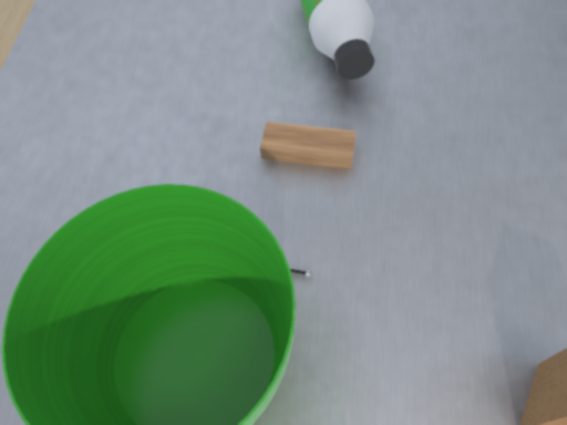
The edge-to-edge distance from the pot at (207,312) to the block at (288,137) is 99 mm.
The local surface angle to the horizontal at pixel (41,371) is 83 deg.
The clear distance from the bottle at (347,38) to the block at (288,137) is 49 mm.
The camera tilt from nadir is 29 deg.
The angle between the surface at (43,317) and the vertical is 6 deg.
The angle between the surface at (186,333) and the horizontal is 0 deg.
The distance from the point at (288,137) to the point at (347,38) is 92 mm.
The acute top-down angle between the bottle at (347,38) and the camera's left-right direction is 79 deg.
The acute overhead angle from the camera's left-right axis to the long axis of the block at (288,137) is 10 deg.
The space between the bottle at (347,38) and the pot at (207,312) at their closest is 177 mm.
